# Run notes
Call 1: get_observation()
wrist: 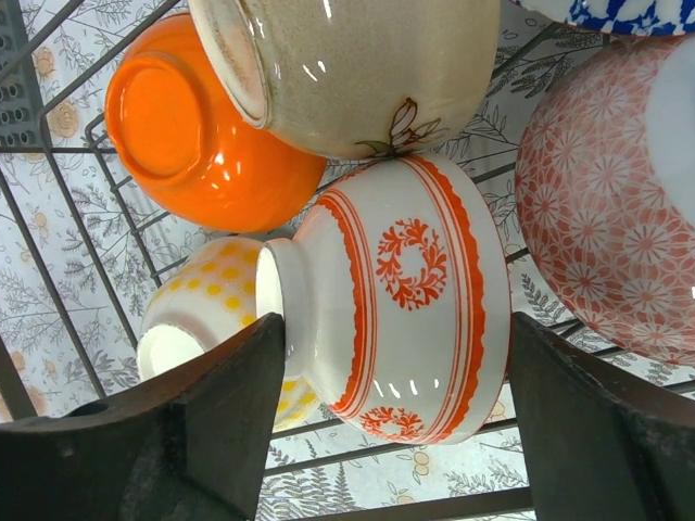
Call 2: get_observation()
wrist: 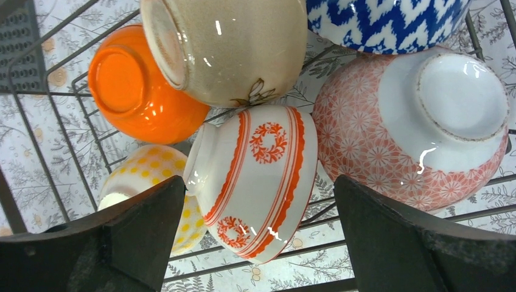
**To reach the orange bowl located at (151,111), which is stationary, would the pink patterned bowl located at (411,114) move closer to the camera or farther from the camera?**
Farther

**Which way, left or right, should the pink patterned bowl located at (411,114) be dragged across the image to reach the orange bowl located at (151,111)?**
Left

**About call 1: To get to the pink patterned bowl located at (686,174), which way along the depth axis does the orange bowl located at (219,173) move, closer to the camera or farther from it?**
Closer

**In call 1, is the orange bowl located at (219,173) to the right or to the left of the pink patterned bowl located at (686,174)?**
Left

